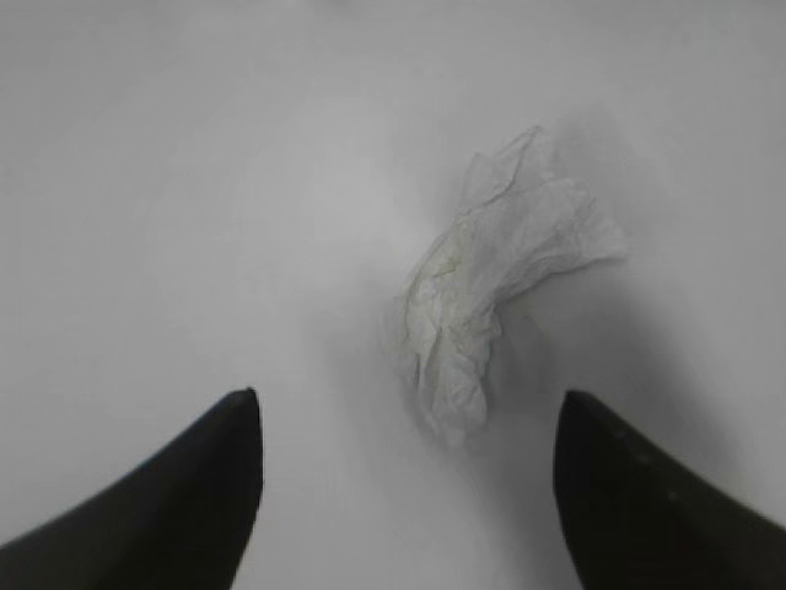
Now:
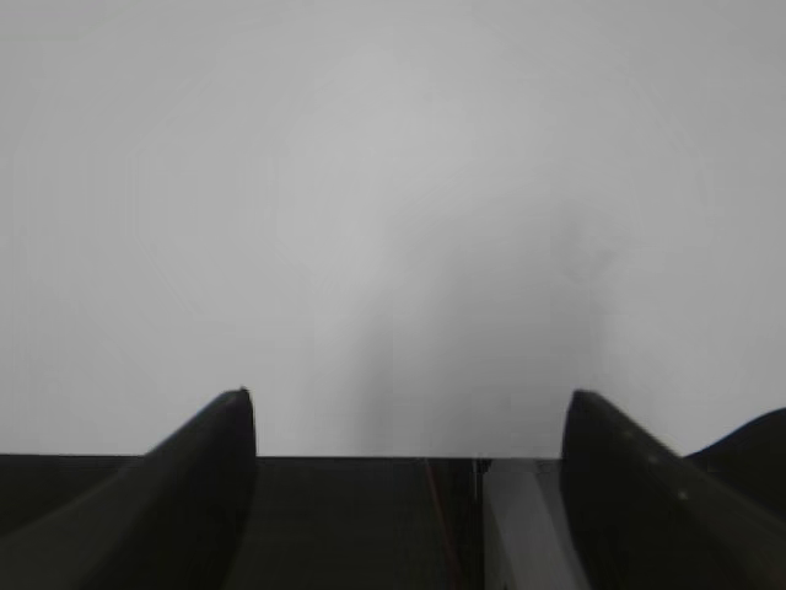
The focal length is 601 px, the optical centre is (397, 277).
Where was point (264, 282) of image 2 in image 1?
out of view
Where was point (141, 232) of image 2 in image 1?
out of view
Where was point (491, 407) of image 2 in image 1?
out of view
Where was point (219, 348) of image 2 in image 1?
out of view
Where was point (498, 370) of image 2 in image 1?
out of view
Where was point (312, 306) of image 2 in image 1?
out of view
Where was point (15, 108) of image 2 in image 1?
out of view
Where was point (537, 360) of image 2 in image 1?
out of view
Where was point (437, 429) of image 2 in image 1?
out of view
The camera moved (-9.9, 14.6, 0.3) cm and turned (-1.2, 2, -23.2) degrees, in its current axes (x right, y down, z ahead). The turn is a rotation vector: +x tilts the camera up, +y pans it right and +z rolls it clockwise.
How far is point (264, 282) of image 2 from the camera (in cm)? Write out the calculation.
Match in image 1: out of view, so can't triangulate
Estimated depth ≈ 27.7 cm
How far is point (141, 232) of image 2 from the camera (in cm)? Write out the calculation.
Match in image 1: out of view, so can't triangulate
Estimated depth ≈ 28.1 cm
